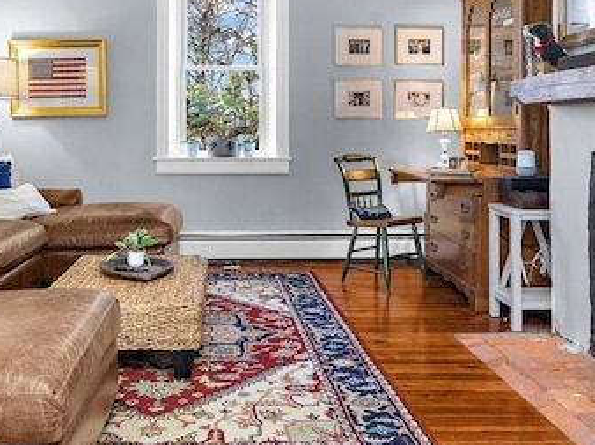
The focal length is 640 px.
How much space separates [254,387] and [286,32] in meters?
3.26

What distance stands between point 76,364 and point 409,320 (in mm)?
2399

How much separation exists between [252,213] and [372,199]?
0.97 m

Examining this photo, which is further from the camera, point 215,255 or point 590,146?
point 215,255

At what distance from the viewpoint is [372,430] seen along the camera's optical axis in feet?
7.84

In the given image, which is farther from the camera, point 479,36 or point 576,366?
point 479,36

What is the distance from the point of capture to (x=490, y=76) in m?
4.49

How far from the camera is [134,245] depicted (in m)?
3.01

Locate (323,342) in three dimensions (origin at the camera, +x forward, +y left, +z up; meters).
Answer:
(3.31, -0.12, -0.58)

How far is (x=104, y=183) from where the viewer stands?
509 cm

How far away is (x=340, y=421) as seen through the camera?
246 cm

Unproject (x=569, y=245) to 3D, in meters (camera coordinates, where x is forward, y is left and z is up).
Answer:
(3.28, -1.30, -0.09)

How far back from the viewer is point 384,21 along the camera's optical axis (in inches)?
206

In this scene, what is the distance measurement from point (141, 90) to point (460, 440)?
3690 mm

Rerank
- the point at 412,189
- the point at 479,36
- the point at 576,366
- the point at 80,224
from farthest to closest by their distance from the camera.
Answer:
the point at 412,189, the point at 479,36, the point at 80,224, the point at 576,366

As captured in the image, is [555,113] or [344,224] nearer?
[555,113]

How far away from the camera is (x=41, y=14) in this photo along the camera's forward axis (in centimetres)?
483

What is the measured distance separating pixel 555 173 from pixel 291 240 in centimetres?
239

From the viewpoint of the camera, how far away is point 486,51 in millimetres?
4504

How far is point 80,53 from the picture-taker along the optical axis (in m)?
4.88

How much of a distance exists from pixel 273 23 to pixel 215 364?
317cm

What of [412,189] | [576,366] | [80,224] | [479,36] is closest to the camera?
[576,366]

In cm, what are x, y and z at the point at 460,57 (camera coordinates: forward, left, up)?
(532, -133, 137)
